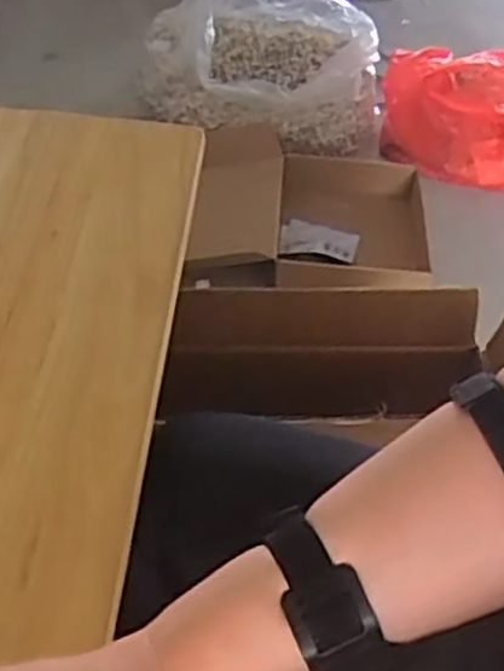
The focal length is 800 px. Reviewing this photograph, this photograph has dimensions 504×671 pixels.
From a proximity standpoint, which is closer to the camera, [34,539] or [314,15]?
[34,539]

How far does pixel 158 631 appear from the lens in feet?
1.20

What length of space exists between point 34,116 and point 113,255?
0.22 meters

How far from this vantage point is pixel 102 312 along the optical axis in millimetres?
644

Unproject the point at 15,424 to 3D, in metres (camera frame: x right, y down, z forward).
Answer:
(-0.161, 0.060, 0.561)

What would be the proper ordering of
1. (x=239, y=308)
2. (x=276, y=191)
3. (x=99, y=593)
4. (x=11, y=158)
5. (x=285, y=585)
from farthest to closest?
(x=276, y=191), (x=239, y=308), (x=11, y=158), (x=99, y=593), (x=285, y=585)

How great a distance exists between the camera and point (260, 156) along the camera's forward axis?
1.53m

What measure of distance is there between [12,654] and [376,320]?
0.53 meters

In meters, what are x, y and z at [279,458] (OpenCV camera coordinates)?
(0.021, 0.090, 0.603)

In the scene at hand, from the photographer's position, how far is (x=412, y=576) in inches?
14.44

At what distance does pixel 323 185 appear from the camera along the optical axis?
4.834 ft

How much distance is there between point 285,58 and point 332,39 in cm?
11.0

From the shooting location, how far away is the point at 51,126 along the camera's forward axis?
797mm

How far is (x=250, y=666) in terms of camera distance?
360mm

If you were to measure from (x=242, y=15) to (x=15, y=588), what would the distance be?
4.873ft

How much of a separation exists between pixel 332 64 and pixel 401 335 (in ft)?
2.62

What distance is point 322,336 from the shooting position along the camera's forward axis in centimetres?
88.7

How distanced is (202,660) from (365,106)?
4.620 feet

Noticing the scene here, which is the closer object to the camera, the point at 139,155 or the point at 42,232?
the point at 42,232

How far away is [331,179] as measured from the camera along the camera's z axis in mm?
1482

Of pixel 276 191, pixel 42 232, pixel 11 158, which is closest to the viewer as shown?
pixel 42 232

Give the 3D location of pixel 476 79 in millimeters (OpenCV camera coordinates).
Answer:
(443, -504, 1532)

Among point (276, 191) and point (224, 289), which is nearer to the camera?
point (224, 289)
